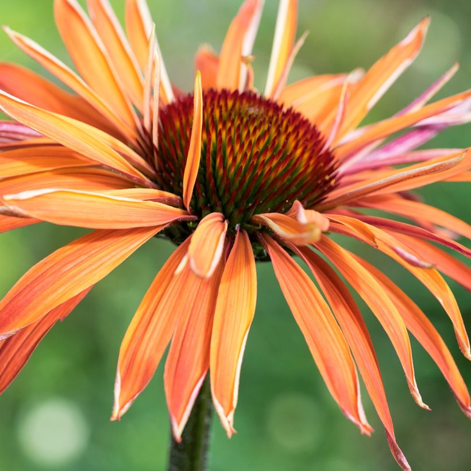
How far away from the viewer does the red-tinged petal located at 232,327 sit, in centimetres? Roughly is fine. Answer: 15 centimetres, roughly.
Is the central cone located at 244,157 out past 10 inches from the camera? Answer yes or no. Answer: no
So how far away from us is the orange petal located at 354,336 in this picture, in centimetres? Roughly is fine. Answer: Roughly 16 centimetres.
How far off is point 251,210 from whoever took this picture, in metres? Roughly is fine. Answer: About 0.18 metres from the camera.
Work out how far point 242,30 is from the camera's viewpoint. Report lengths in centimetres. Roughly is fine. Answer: Its depth is about 22 centimetres.
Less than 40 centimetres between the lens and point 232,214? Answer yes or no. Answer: yes
